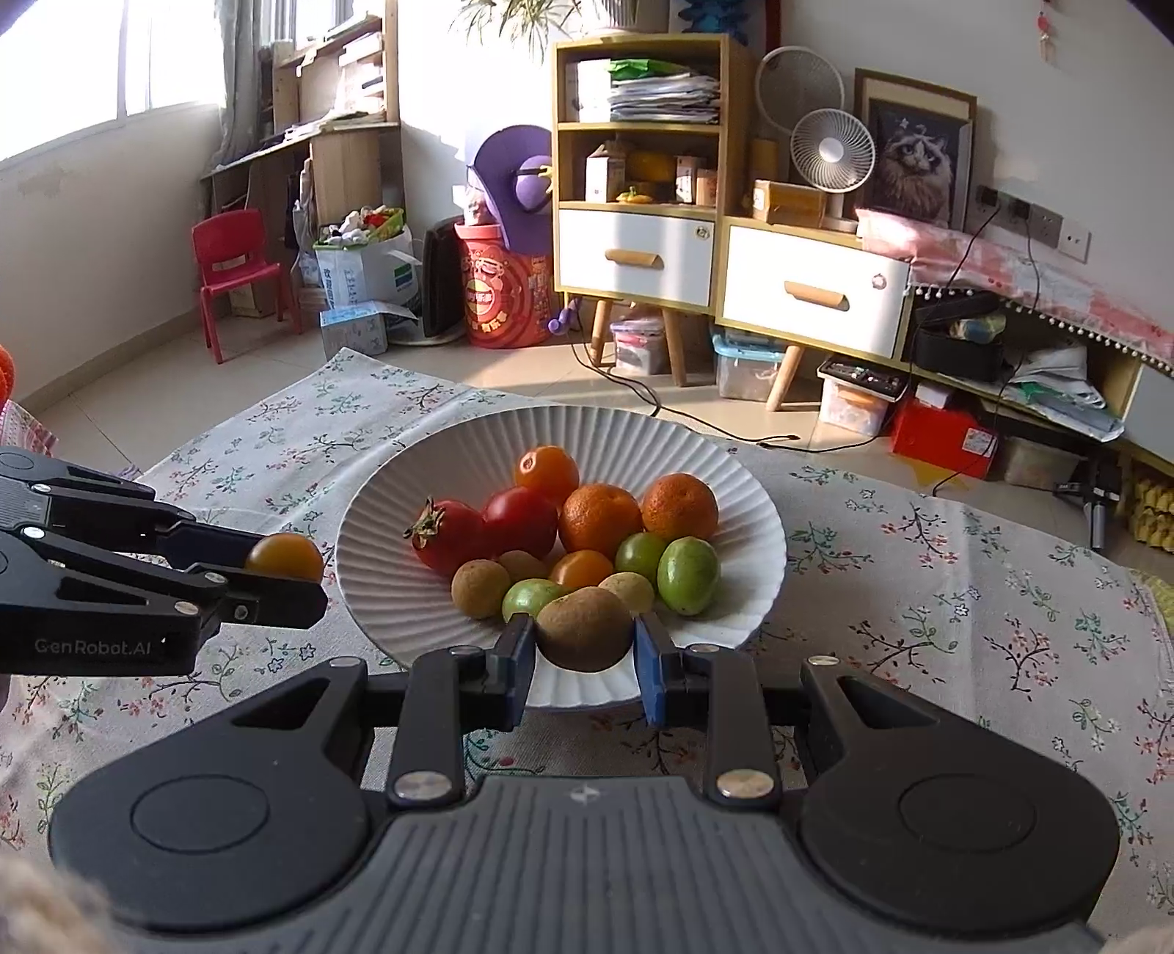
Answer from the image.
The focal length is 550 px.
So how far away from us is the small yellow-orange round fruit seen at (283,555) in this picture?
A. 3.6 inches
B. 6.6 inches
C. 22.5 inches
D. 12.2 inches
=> B
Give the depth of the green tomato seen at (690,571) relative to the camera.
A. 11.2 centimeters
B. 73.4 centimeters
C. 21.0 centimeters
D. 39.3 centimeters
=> C
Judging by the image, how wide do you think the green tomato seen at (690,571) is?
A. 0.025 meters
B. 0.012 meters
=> A
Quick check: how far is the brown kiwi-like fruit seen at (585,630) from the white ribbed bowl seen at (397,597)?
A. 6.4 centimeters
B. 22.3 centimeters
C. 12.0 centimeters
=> C
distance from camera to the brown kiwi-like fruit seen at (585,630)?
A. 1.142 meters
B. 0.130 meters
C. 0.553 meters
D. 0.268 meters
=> B
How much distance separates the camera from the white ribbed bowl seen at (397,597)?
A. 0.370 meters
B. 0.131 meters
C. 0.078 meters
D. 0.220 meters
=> D
